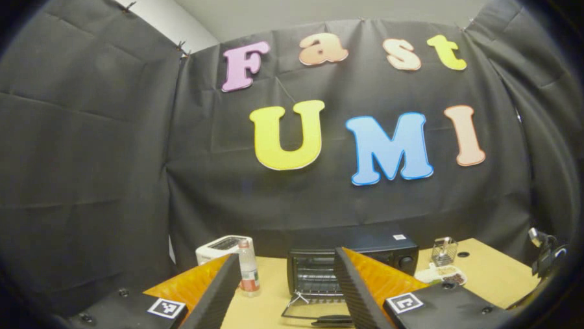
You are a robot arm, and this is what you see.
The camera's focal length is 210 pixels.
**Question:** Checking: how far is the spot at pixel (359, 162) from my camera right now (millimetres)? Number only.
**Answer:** 840

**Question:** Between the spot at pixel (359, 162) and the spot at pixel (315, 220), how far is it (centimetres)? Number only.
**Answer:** 33.3

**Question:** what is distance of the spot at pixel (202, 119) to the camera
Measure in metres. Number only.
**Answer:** 1.022

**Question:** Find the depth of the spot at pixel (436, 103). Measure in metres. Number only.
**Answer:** 0.802

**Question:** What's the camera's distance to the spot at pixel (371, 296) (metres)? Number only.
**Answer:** 0.079

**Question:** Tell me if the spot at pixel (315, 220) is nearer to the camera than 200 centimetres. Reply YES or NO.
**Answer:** YES

